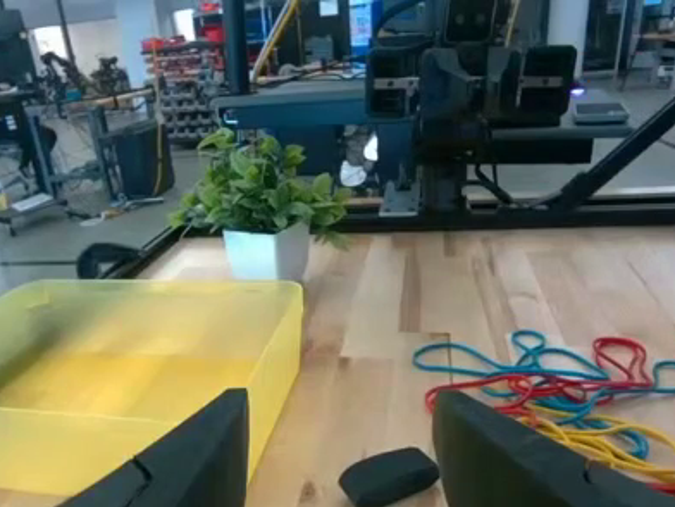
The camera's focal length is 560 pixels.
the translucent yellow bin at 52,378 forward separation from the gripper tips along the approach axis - 28.9 centimetres
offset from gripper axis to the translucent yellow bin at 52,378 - Left: 19.6 centimetres; down: 13.7 centimetres
